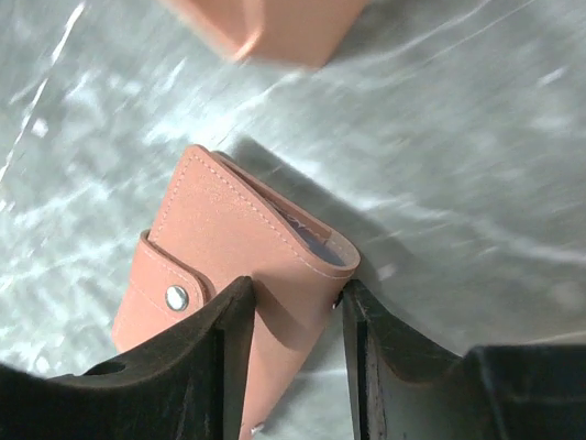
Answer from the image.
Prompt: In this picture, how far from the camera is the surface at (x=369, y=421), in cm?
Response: 8.4

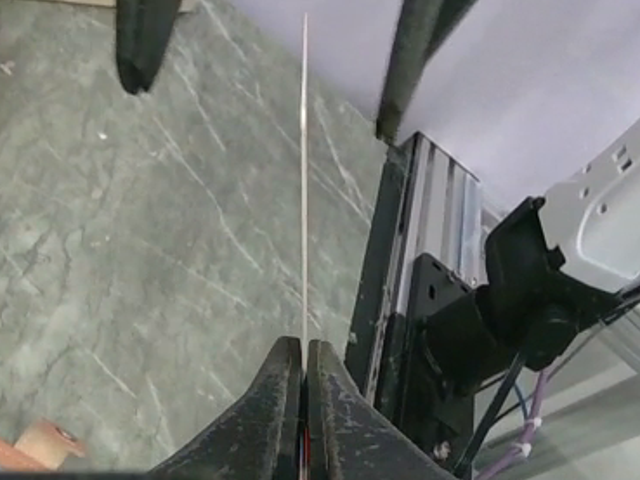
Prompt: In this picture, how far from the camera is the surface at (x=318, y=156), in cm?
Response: 58.5

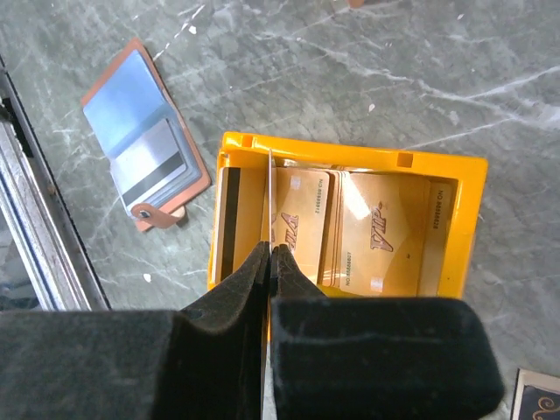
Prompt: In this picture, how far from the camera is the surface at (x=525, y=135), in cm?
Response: 20.5

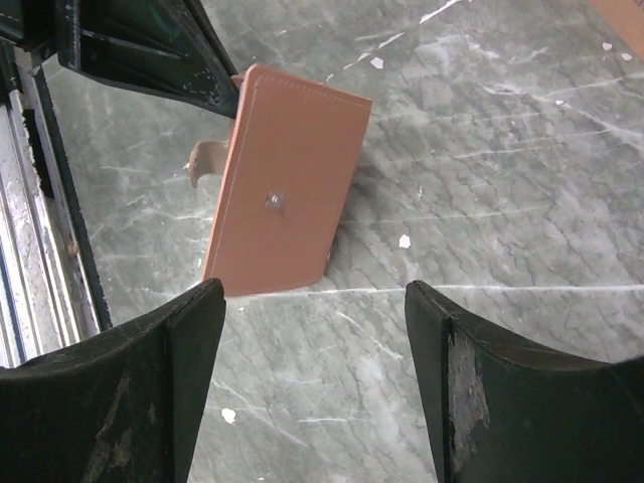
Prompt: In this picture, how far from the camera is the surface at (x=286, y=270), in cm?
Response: 20.4

